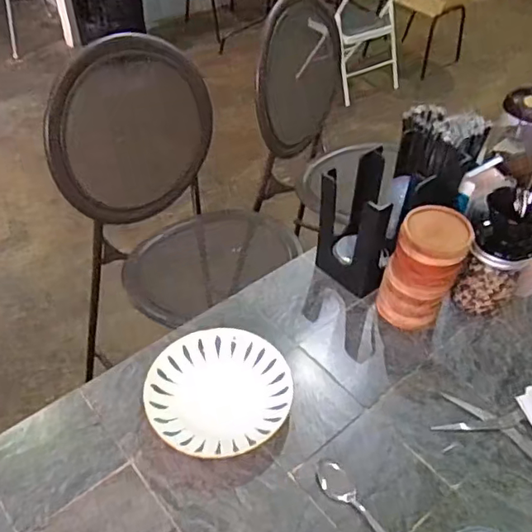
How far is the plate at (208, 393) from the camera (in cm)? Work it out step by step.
Endpoints: (142, 393), (293, 393)
Physical size ≈ 21.4 cm
Apparent size = 293 - 142 = 151 px
Focal length ≈ 540 px
Distance from the camera = focal length · physical size / apparent size = 540 · 21.4 / 151 = 76.5 cm
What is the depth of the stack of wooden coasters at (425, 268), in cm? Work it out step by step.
Endpoints: (449, 207), (394, 327)
Physical size ≈ 20.1 cm
Apparent size = √((449 - 394)² + (327 - 207)²) = 132 px
Distance from the camera = focal length · physical size / apparent size = 540 · 20.1 / 132 = 82.2 cm
